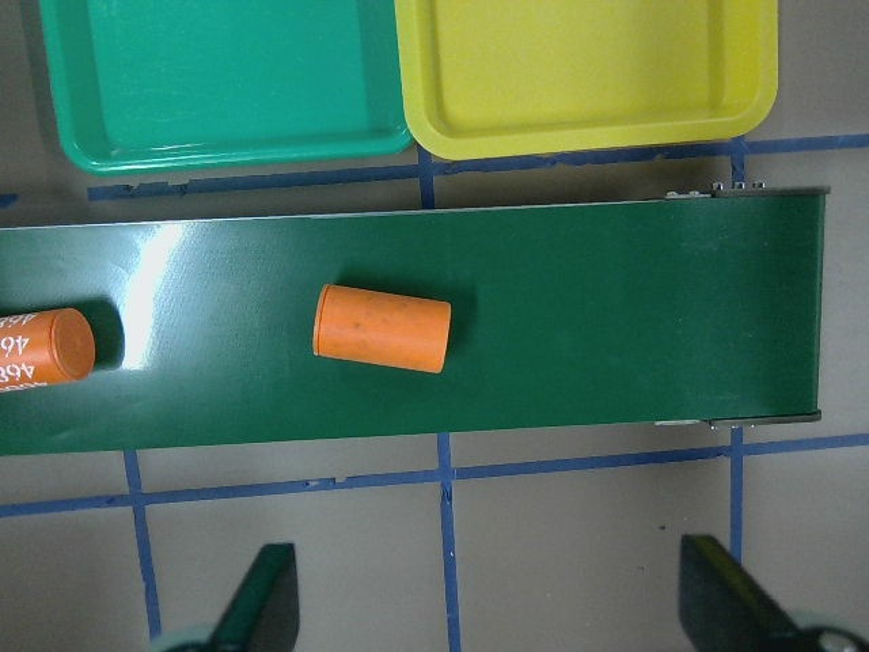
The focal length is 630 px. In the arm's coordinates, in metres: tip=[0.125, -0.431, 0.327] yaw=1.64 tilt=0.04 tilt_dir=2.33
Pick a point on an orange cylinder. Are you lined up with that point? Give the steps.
Orange cylinder: at (370, 326)
Going straight down, the gripper lands at: (443, 380)
Gap right in the image ≈ -0.045 m
Gap up in the image ≈ 0.040 m
Image right, in the arm's axes = (cos(yaw), sin(yaw)) = (cos(1.64), sin(1.64)) = (-0.069, 0.998)
Image up, in the arm's axes = (-sin(yaw), cos(yaw)) = (-0.998, -0.069)
Move = gap right * image right + gap up * image up = -0.045 * (-0.069, 0.998) + 0.040 * (-0.998, -0.069) = (-0.037, -0.048) m
New position = tip + move = (0.125, -0.431) + (-0.037, -0.048) = (0.088, -0.479) m
Length of the move = sqrt((-0.037)^2 + (-0.048)^2) = 0.061 m
Lined up (within 0.02 m)? 0.061 >= 0.02, so no
